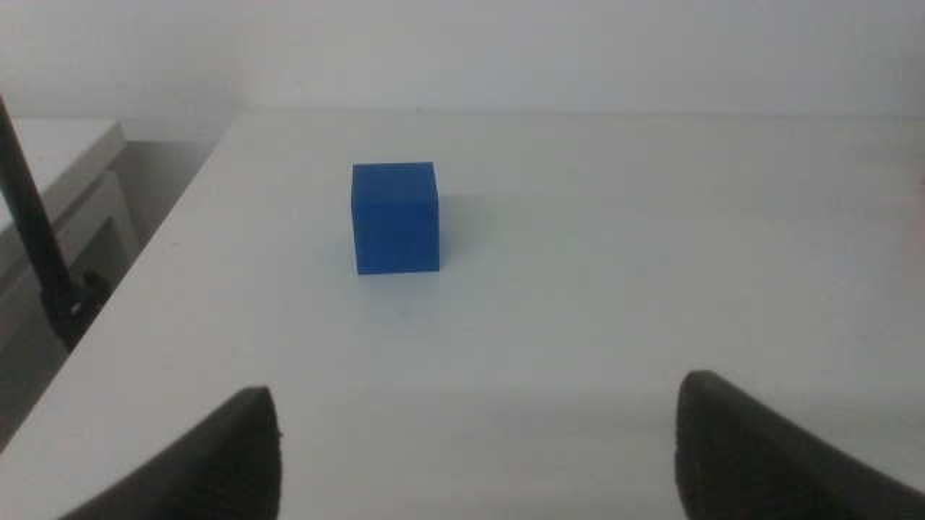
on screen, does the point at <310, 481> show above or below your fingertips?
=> In the image, the point at <310, 481> is below the fingertips.
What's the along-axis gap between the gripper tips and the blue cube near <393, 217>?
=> Around 261 mm to go.
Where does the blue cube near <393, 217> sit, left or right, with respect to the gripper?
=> Easy: left.
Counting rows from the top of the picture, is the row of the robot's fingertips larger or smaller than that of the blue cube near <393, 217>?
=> The row number is larger for the robot's fingertips.
